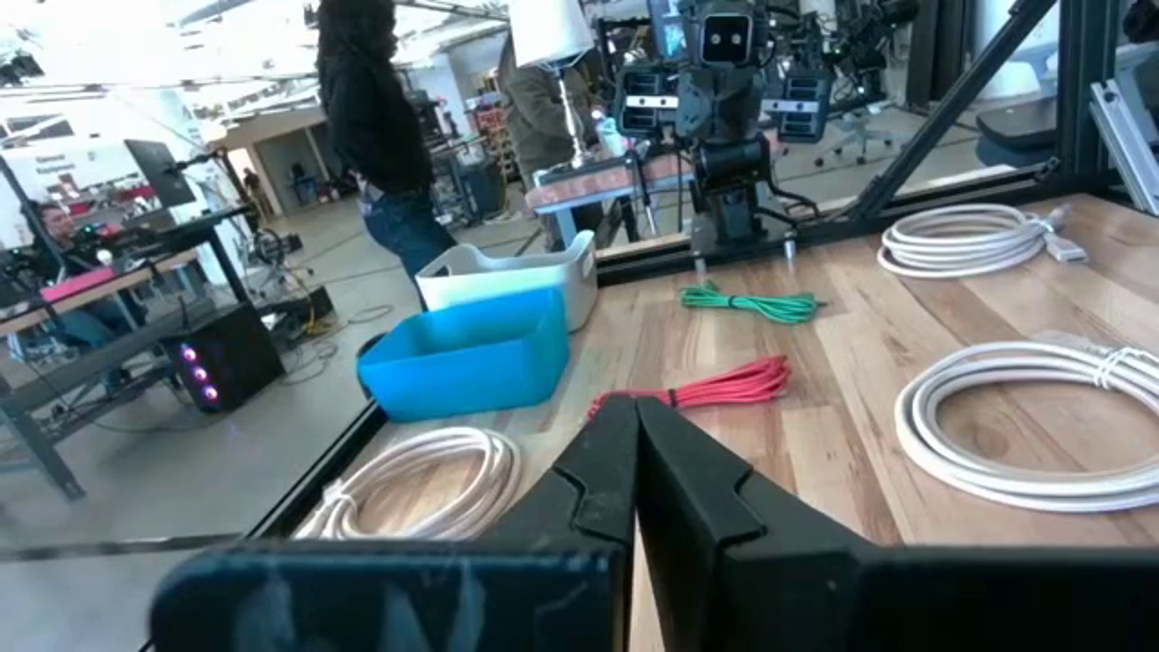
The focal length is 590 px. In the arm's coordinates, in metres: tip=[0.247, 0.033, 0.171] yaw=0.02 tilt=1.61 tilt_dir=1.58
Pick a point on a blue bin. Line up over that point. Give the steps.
Blue bin: at (473, 359)
Going straight down, the gripper lands: below the picture
Offset right in the picture ≈ -0.136 m
Offset up in the picture ≈ 0.387 m
Picture right, in the arm's axes = (cos(yaw), sin(yaw)) = (cos(0.02), sin(0.02)) = (1.000, 0.020)
Picture up, in the arm's axes = (-sin(yaw), cos(yaw)) = (-0.020, 1.000)
Move = offset right × picture right + offset up × picture up = -0.136 × (1.000, 0.020) + 0.387 × (-0.020, 1.000) = (-0.144, 0.384) m
Target = tip + move = (0.247, 0.033) + (-0.144, 0.384) = (0.103, 0.417) m
Length of the move = √((-0.144)² + 0.384²) = 0.410 m
Already lined up (within 0.02 m)? 0.410 ≥ 0.02, so no
